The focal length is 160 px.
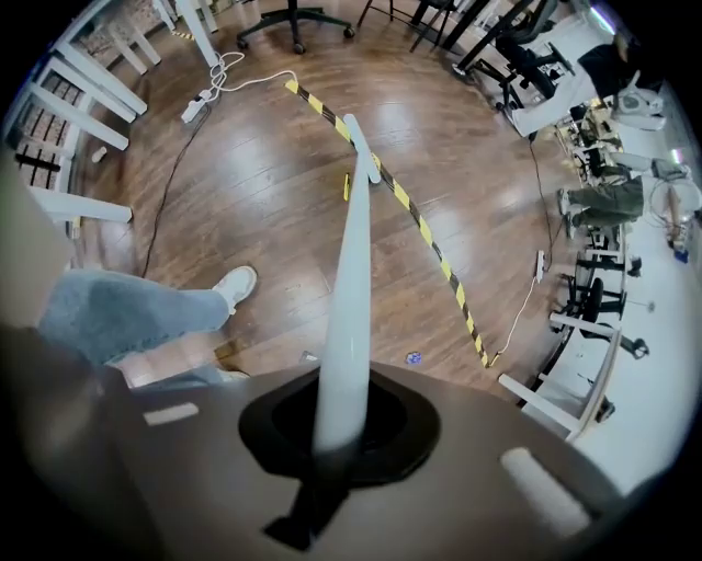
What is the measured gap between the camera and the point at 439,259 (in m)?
0.648

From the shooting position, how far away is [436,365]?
2.353 feet

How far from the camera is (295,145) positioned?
0.508 meters

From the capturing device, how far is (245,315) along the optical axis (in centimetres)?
55.2

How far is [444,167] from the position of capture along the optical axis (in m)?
0.607

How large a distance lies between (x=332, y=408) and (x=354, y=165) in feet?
2.230

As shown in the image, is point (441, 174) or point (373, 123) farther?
point (441, 174)

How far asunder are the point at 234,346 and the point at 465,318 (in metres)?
1.059

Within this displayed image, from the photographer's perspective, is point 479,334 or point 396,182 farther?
point 479,334

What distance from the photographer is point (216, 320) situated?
42.0 cm

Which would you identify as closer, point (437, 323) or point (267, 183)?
point (267, 183)

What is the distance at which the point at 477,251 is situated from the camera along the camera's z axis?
681mm

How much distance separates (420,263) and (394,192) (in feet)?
0.987

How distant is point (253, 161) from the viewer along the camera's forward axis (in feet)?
1.612

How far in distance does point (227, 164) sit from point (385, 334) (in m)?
0.919

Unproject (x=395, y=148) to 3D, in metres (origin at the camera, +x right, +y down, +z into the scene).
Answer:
(0.196, -0.524, 0.565)

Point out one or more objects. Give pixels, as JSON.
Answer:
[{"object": "broom handle", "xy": [348, 275]}]

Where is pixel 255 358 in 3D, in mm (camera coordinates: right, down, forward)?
(-372, 334, 573)
